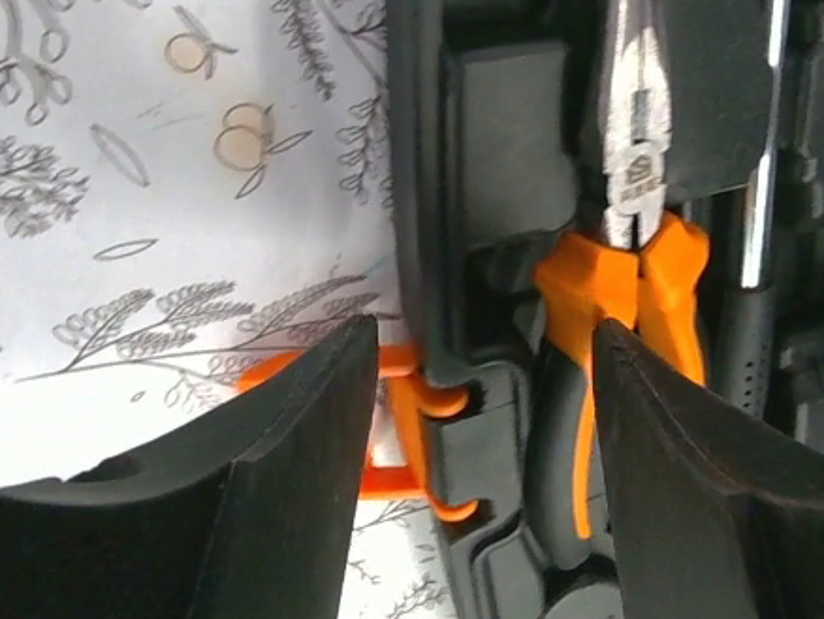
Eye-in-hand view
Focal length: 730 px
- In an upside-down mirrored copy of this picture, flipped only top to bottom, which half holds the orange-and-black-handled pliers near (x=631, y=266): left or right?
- Right
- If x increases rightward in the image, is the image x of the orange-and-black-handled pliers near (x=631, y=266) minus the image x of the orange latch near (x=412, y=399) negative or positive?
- Positive
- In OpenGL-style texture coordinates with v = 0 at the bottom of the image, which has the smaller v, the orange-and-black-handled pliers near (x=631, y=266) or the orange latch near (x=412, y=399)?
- The orange latch
